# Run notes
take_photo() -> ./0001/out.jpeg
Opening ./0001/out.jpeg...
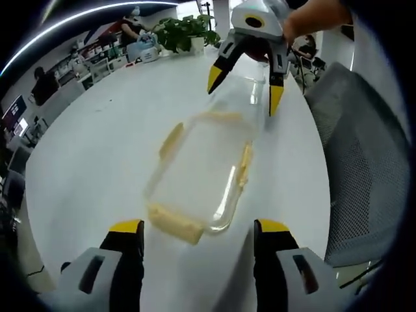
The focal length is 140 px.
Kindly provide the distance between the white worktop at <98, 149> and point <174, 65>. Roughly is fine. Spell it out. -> five hundred four millimetres
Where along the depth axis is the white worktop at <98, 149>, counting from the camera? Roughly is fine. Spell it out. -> two hundred twenty-two millimetres
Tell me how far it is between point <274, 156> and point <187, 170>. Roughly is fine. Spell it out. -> one hundred twenty-seven millimetres
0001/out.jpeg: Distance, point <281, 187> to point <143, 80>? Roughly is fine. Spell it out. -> five hundred thirty-seven millimetres
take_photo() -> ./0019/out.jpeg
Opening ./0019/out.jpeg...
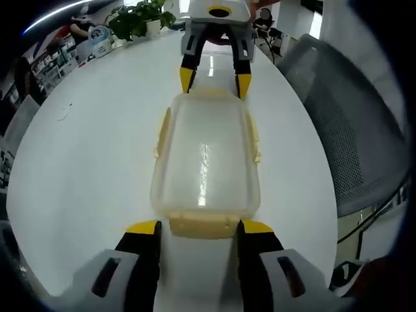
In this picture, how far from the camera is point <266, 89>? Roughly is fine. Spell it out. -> two hundred thirty-three millimetres
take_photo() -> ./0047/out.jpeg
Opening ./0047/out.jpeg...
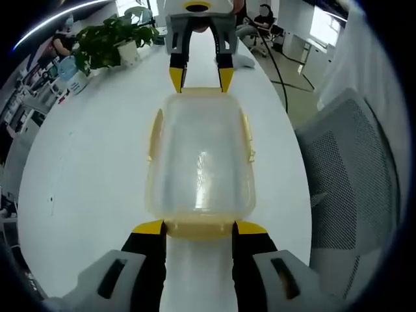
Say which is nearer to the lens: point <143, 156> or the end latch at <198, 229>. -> the end latch at <198, 229>
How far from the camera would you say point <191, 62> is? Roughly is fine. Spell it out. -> three hundred eighty-one millimetres
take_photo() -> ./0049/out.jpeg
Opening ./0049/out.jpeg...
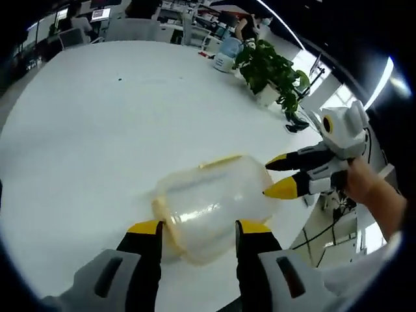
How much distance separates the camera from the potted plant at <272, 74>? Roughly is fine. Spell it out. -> four hundred thirty-six millimetres
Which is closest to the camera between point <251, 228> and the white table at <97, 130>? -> point <251, 228>
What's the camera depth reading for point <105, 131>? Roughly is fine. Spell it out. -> two hundred nine millimetres
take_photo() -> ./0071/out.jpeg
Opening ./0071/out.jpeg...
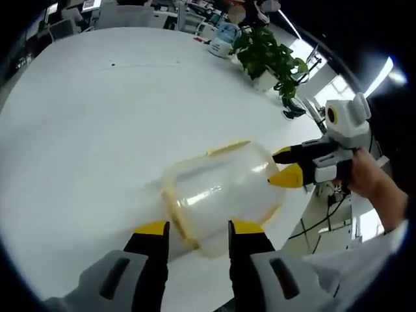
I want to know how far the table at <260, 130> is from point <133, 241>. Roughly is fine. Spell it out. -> three hundred ninety-six millimetres
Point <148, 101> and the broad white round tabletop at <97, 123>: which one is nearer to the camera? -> the broad white round tabletop at <97, 123>
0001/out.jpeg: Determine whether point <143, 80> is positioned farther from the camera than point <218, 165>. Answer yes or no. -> yes
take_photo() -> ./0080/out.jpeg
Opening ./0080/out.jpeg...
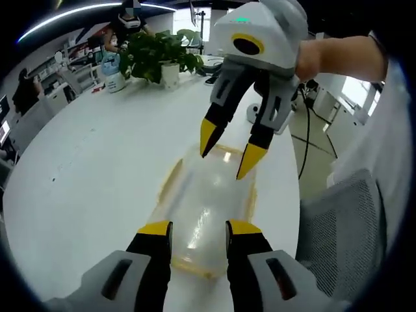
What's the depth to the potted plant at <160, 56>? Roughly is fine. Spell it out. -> three hundred ninety-nine millimetres
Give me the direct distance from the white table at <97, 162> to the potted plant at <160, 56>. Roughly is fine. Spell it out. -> four hundred thirty-one millimetres
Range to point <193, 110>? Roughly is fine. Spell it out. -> four hundred fourteen millimetres
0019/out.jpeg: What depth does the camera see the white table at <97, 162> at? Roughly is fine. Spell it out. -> one hundred forty-nine millimetres
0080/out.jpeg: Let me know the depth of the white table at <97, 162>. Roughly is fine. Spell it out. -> two hundred fifty-seven millimetres
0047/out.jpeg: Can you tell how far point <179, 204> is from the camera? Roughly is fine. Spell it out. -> one hundred sixty-six millimetres
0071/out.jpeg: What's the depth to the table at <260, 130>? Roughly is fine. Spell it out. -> three hundred seventy-seven millimetres
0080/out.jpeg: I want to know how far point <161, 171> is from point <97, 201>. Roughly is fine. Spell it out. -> one hundred fifty-three millimetres
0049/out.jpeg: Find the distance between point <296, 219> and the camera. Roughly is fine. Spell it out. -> two hundred ninety-five millimetres
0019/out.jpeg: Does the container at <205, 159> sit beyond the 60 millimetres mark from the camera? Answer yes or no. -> yes
